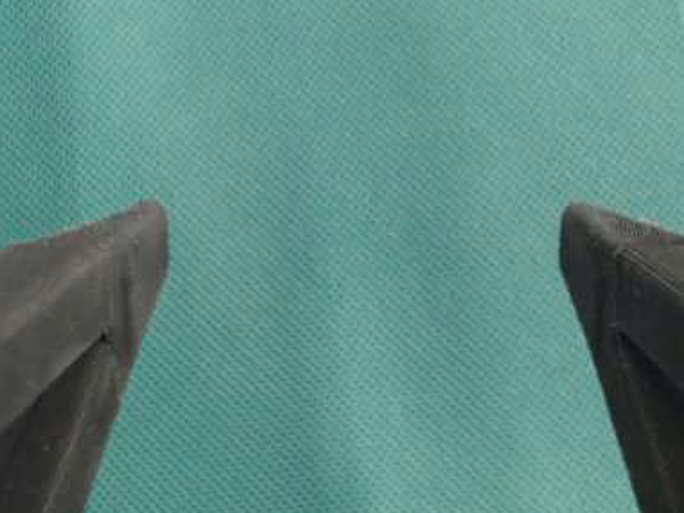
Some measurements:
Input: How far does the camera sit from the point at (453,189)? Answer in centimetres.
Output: 22.0
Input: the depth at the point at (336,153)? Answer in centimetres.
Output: 22.2
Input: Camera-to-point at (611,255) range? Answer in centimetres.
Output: 14.0
